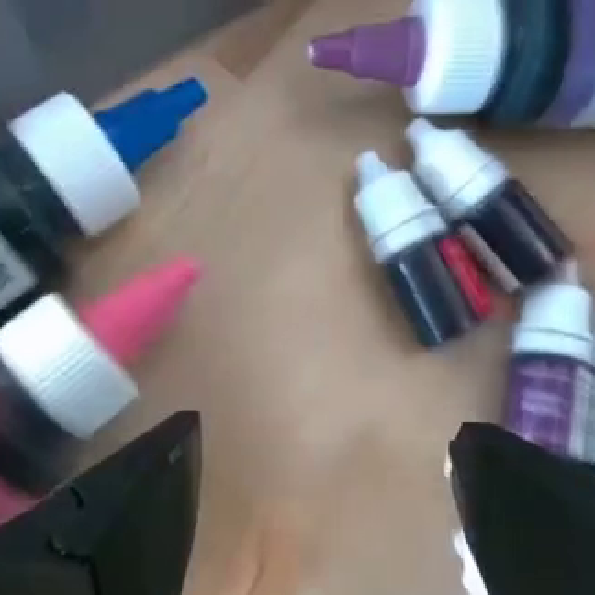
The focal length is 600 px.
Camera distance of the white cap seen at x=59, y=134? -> 11.2 cm
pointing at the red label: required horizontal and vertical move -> right: 3.1 cm, up: 2.6 cm
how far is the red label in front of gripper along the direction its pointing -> 3.4 cm
